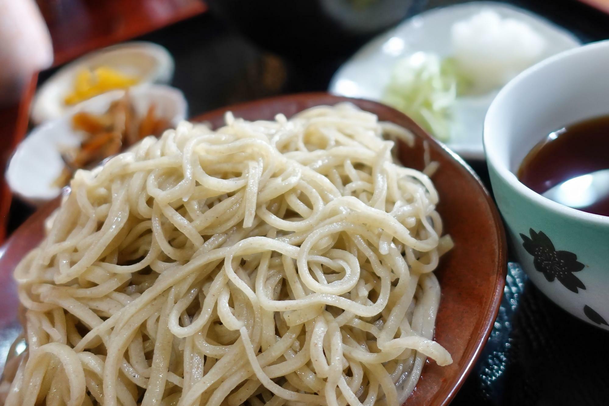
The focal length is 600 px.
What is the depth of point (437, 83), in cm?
29.3
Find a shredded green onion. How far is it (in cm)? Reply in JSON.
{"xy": [425, 90], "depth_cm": 28.9}
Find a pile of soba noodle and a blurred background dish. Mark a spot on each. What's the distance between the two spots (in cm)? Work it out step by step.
Pile of soba noodle: at (237, 272), depth: about 17.6 cm
Blurred background dish: at (63, 136), depth: about 30.4 cm
Offset across the image: about 11.5 cm
Depth offset = 30.4 - 17.6 = 12.8 cm
Total distance = sqrt(offset across the image^2 + depth offset^2) = sqrt(11.5^2 + 12.8^2) = 17.2 cm
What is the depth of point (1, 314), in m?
0.196
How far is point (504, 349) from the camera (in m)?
0.185
